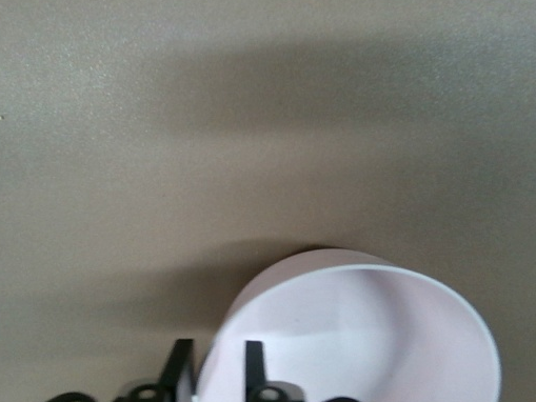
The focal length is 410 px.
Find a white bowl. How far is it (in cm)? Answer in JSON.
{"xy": [357, 326], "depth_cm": 18.0}
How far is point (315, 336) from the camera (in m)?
0.182
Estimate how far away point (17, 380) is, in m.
0.202
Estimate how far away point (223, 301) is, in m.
0.191
